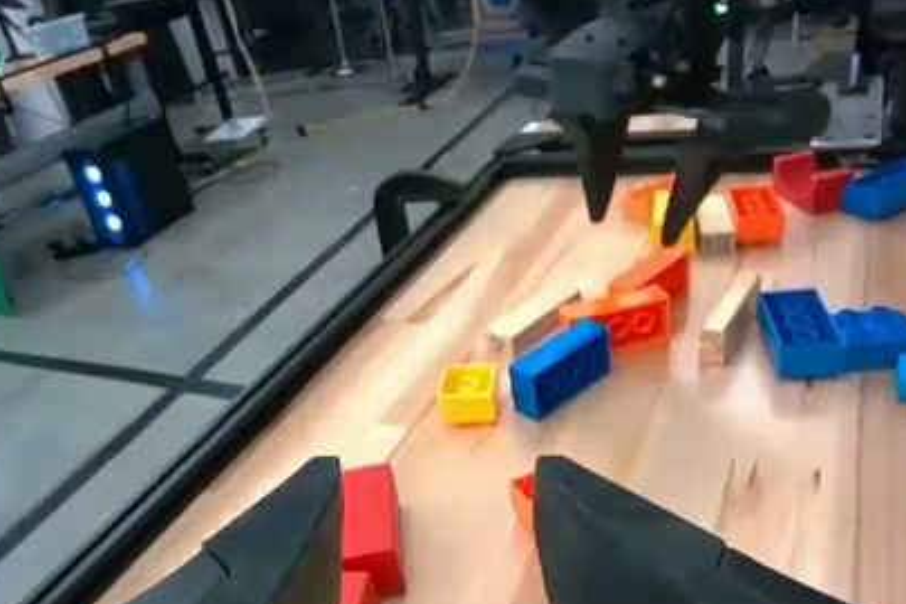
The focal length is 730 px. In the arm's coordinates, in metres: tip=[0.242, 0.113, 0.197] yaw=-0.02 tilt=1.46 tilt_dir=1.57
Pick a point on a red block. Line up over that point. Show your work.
Red block: pixel (367, 529)
Where the gripper would land: below the picture
Offset right in the picture ≈ -0.043 m
Offset up in the picture ≈ 0.179 m
Picture right, in the arm's axes = (cos(yaw), sin(yaw)) = (cos(-0.02), sin(-0.02)) = (1.000, -0.020)
Picture up, in the arm's axes = (-sin(yaw), cos(yaw)) = (0.020, 1.000)
Move = offset right * picture right + offset up * picture up = -0.043 * (1.000, -0.020) + 0.179 * (0.020, 1.000) = (-0.039, 0.180) m
New position = tip + move = (0.242, 0.113) + (-0.039, 0.180) = (0.203, 0.293) m
Length of the move = sqrt((-0.039)^2 + 0.180^2) = 0.184 m
Lined up before moving (within 0.02 m)? 0.184 >= 0.02, so no
